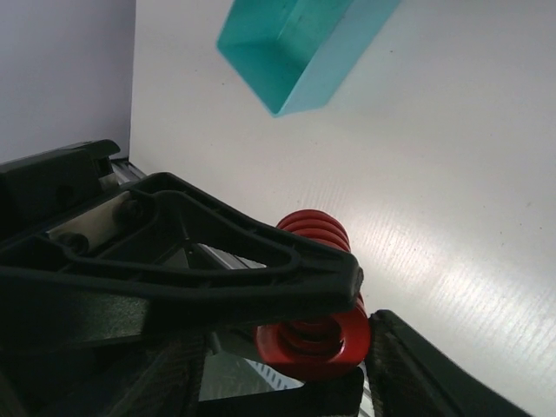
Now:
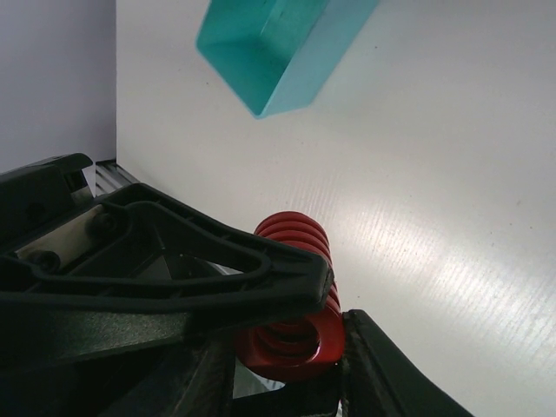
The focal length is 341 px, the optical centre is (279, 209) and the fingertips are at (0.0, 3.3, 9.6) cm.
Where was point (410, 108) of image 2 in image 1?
[423, 110]
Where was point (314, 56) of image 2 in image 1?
[332, 58]
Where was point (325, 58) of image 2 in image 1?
[342, 60]
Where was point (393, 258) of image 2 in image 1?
[403, 257]
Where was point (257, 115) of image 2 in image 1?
[275, 114]
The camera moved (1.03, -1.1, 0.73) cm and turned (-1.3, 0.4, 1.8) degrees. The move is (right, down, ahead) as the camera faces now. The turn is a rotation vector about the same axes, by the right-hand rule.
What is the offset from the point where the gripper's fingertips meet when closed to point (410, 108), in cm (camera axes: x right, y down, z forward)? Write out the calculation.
In image 1: (423, 110)
Lens distortion: small
With the camera's turn undone = (423, 110) rotated by (1.3, -0.4, -1.8) degrees = (418, 97)
Disparity in y = 97 - 108 = -11 px
Pixels from centre = 97 - 209 = -112 px
Depth = (focal length · move down - pixels from centre · move ahead) / disparity = (341 · (-1.1) - (-112) · 0.73) / (-11) = (-375.1 - (-81.76)) / (-11) = -293.34 / (-11) = 26.7 cm
Right of the camera = (x - centre x) · depth / focal length = (410 - 279) · 26.7 / 341 = 10.3 cm
Down from the camera = (y - centre y) · depth / focal length = (108 - 209) · 26.7 / 341 = -7.9 cm
Offset = (right, down, depth) - fingertips = (10.3, -7.9, 26.7) - (0.0, 3.3, 9.6) = (10.3, -11.2, 17.1) cm
If I closed now, would that point be between the fingertips? no
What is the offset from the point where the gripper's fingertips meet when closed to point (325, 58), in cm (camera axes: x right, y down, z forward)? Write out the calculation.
In image 1: (342, 60)
Lens distortion: small, but the shift is too small to rely on once the turn is undone
Estimated depth ≈ 28.2 cm
Right of the camera = (x - centre x) · depth / focal length = (325 - 279) · 28.2 / 341 = 3.8 cm
Down from the camera = (y - centre y) · depth / focal length = (58 - 209) · 28.2 / 341 = -12.5 cm
Offset = (right, down, depth) - fingertips = (3.8, -12.5, 28.2) - (0.0, 3.3, 9.6) = (3.8, -15.8, 18.6) cm
If I closed now, would that point be between the fingertips? no
